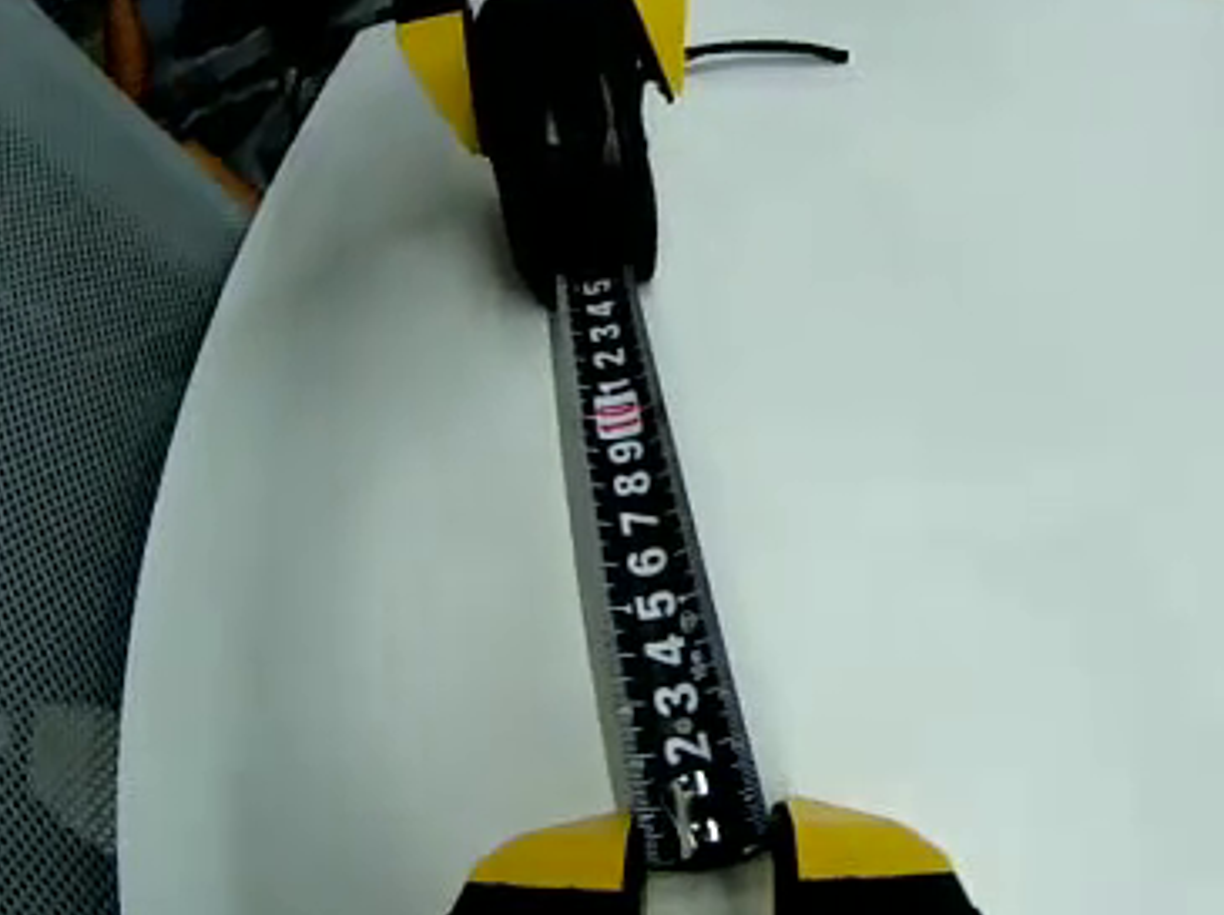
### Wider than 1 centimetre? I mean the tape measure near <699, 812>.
Yes.

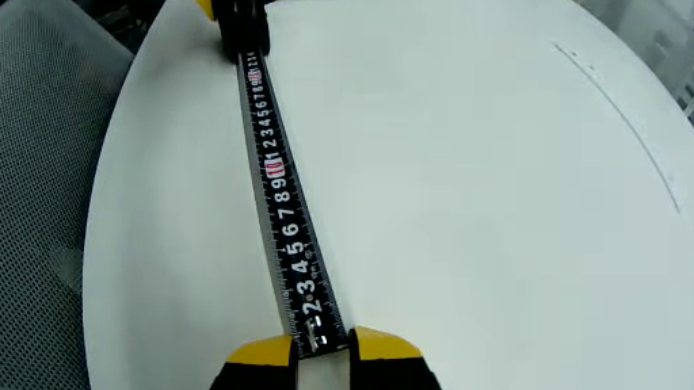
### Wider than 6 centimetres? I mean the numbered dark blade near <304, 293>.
No.

